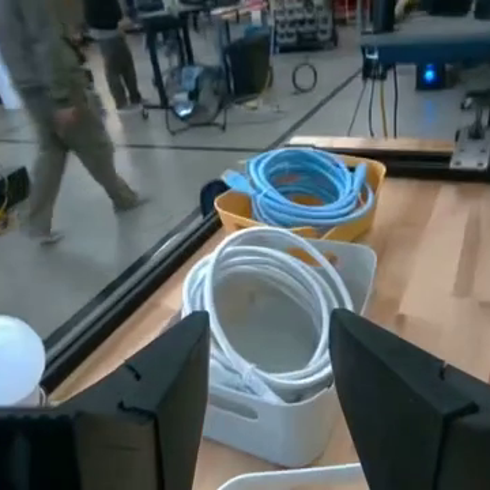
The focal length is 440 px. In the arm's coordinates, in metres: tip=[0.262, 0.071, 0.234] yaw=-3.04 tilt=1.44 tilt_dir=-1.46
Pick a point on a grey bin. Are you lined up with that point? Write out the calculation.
Grey bin: at (296, 417)
Where the gripper would land if it went straight down: below the image
Offset right in the image: about 0.015 m
Offset up in the image: about 0.111 m
Image right, in the arm's axes = (cos(yaw), sin(yaw)) = (cos(-3.04), sin(-3.04)) = (-0.995, -0.101)
Image up, in the arm's axes = (-sin(yaw), cos(yaw)) = (0.101, -0.995)
Move = offset right * image right + offset up * image up = 0.015 * (-0.995, -0.101) + 0.111 * (0.101, -0.995) = (-0.004, -0.112) m
New position = tip + move = (0.262, 0.071) + (-0.004, -0.112) = (0.258, -0.041) m
Distance to move = sqrt((-0.004)^2 + (-0.112)^2) = 0.112 m
Lined up (within 0.02 m)? 0.112 >= 0.02, so no
